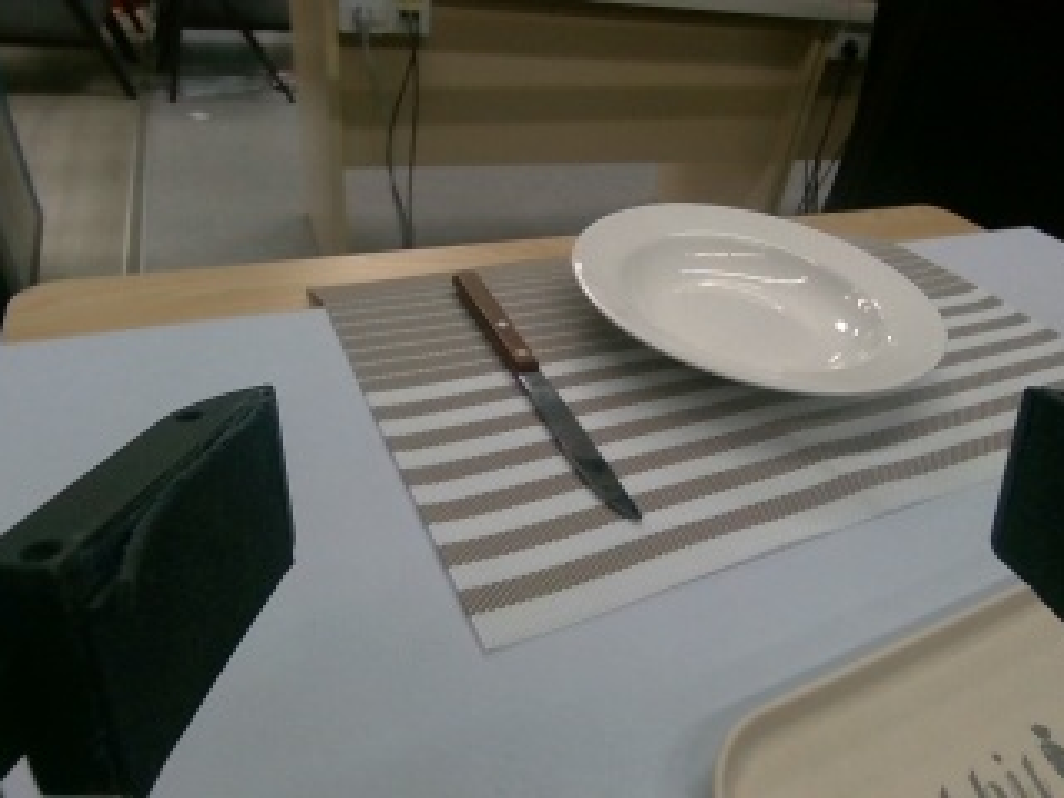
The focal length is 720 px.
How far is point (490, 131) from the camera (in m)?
1.612
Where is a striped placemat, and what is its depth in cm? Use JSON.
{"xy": [726, 467], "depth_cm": 33.5}
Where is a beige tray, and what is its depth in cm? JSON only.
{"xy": [929, 736], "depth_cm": 23.3}
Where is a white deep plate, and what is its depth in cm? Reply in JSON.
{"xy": [749, 297], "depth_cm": 46.2}
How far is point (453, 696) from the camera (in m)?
0.228
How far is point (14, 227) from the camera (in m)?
1.343
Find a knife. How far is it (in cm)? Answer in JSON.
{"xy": [550, 390], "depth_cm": 35.8}
